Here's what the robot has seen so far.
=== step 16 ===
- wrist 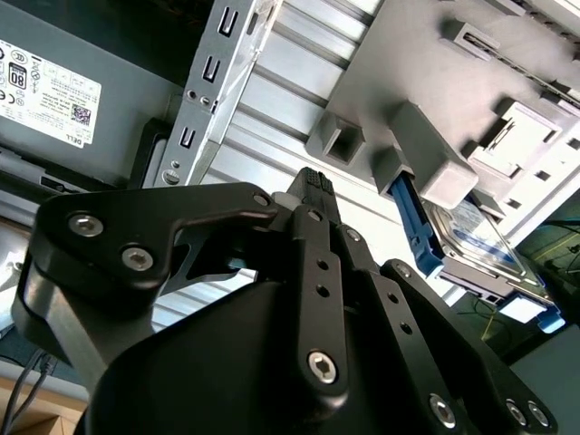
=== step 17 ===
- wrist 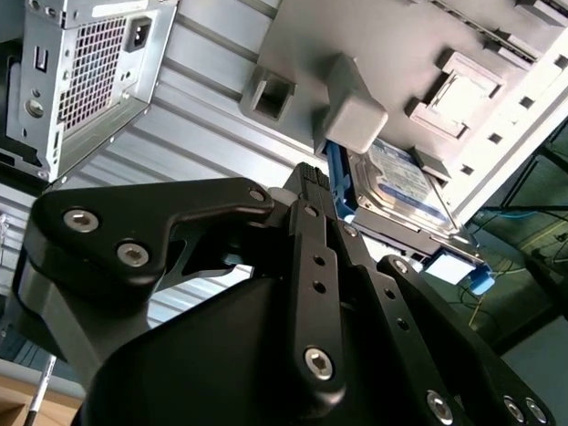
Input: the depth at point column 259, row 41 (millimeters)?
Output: 317
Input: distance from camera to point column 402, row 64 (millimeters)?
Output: 316
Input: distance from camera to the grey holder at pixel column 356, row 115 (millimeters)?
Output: 202
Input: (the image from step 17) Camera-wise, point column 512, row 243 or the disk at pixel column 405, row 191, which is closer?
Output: disk at pixel column 405, row 191
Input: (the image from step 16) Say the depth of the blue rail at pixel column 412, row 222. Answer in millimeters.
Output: 286
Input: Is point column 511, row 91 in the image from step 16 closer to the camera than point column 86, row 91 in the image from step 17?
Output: no
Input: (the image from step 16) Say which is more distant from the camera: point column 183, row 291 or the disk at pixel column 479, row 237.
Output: point column 183, row 291
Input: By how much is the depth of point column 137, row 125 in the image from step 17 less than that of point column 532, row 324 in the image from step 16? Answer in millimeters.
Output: 1282
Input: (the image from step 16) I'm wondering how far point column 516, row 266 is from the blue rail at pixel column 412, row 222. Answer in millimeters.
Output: 86
